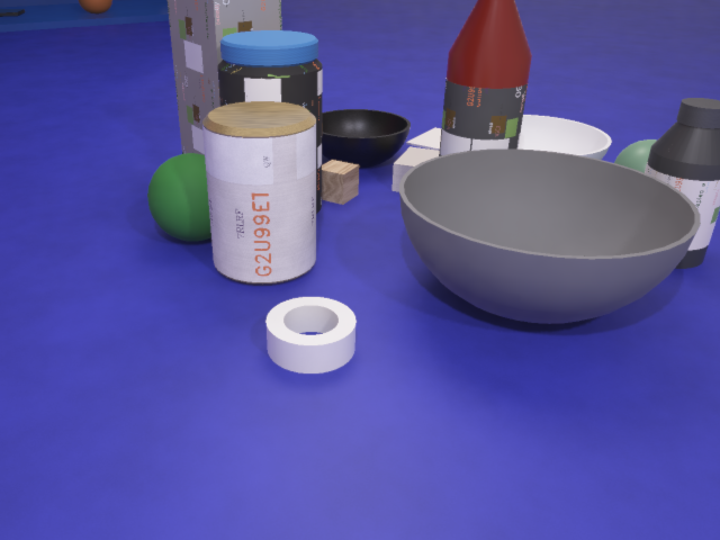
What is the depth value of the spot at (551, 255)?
0.348 m
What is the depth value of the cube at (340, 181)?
0.573 m
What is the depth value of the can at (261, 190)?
0.414 m
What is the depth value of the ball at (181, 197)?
0.466 m
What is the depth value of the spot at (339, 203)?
0.582 m
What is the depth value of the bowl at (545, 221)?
0.502 m
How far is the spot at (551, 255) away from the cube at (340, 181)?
0.262 m
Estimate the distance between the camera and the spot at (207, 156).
0.423 m
